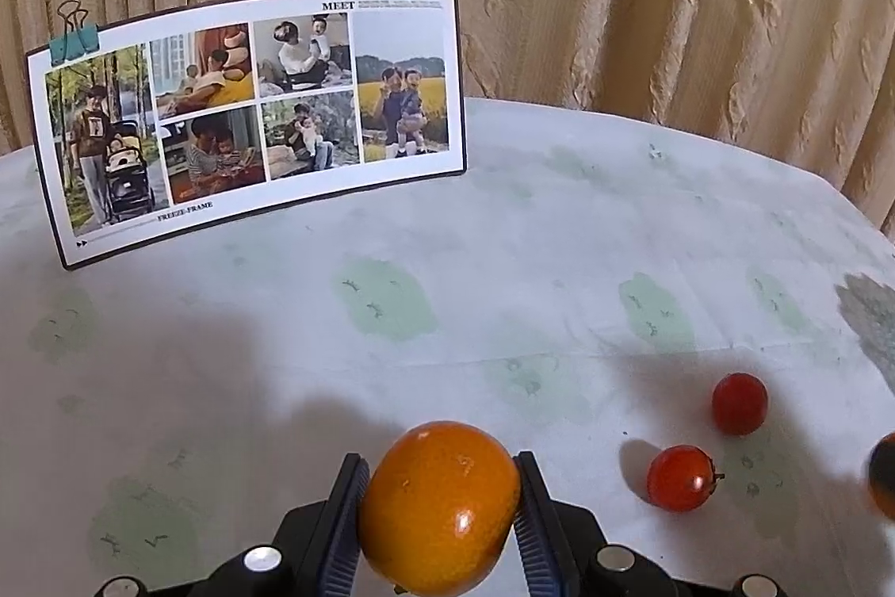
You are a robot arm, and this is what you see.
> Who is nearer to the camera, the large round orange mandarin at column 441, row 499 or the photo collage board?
the large round orange mandarin
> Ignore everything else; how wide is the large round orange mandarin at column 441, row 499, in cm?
3.1 cm
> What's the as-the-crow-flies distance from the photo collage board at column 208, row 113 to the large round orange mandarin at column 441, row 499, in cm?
27.0 cm
